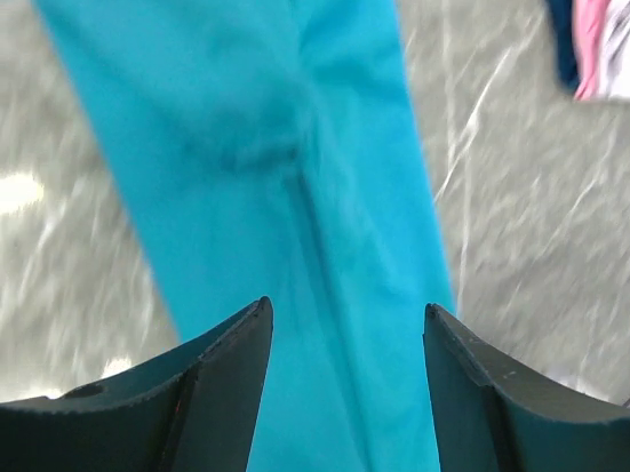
Scanning sideways across the image, starting from which edge, right or left, would the pink t-shirt at (x=592, y=1) turn up later?
=> left
Moving the pink t-shirt at (x=592, y=1) away from the photo's centre by pushing: which side is the pusher on, left or right?
=> left
